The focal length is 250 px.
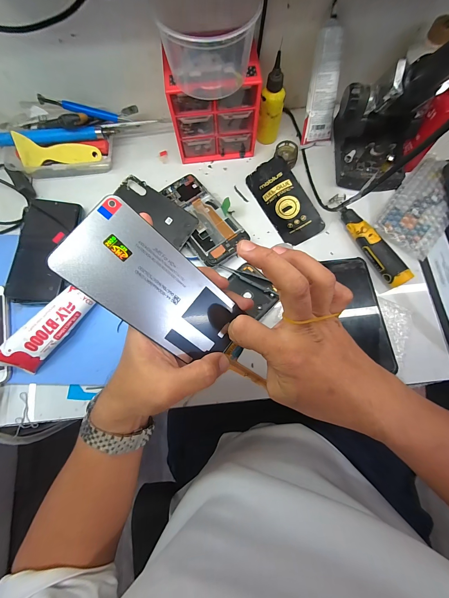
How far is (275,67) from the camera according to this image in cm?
34.0

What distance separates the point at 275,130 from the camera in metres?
0.419

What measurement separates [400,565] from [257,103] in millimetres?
511

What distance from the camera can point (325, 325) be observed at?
0.212 m

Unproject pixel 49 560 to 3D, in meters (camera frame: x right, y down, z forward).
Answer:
(-0.165, 0.247, 0.235)

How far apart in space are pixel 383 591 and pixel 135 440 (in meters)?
0.226

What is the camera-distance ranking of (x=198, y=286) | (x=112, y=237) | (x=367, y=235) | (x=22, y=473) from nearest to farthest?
(x=112, y=237) < (x=198, y=286) < (x=367, y=235) < (x=22, y=473)

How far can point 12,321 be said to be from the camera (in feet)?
1.159

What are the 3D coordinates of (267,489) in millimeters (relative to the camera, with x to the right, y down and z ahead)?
(49, 215, 281)

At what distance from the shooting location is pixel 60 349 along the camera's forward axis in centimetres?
34.6

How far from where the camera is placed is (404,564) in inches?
7.69

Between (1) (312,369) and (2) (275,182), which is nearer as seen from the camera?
(1) (312,369)

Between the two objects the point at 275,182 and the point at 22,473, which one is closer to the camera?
the point at 275,182

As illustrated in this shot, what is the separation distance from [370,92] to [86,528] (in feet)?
2.010

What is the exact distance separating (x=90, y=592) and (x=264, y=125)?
0.606m

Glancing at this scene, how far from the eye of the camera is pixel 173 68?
30.1 centimetres

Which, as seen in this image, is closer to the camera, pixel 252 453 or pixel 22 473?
pixel 252 453

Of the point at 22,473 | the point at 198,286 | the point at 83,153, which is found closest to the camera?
the point at 198,286

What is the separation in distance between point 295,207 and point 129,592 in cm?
46.5

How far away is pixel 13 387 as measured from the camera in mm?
337

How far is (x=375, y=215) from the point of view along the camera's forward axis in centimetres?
39.1

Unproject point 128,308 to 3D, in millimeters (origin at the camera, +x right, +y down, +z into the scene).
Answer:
(-76, 7, 197)

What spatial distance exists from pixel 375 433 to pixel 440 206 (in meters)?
0.382
